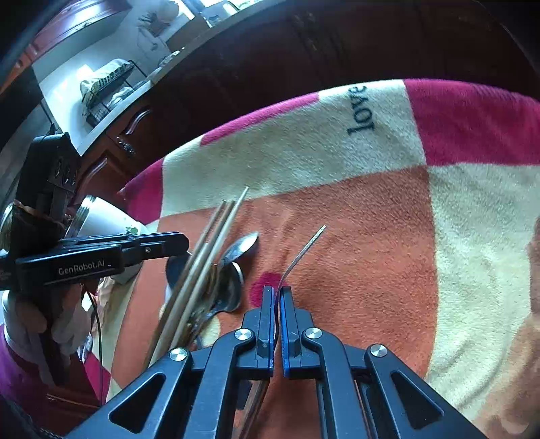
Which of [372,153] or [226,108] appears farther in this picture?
[226,108]

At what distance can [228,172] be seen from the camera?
22.3 cm

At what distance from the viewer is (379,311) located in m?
0.109

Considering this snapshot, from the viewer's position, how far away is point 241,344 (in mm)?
73

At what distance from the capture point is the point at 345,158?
0.155 meters

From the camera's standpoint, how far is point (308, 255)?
0.498ft

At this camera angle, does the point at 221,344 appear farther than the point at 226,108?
No

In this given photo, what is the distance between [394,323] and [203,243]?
0.159m

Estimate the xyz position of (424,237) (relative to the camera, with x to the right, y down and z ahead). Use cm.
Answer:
(10.3, -0.2, 11.3)

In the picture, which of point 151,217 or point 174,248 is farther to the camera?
point 151,217

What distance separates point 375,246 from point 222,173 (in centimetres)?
18.1

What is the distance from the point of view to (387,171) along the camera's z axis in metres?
0.137

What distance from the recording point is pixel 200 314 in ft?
0.542

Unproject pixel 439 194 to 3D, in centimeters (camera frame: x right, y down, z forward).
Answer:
(12.1, -3.3, 11.2)

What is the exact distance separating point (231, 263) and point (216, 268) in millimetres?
18

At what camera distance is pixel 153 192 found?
311 mm

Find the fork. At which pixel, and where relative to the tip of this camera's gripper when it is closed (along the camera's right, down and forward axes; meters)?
(300, 253), offset (0.020, -0.026, 0.023)

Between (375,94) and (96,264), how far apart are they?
242 millimetres
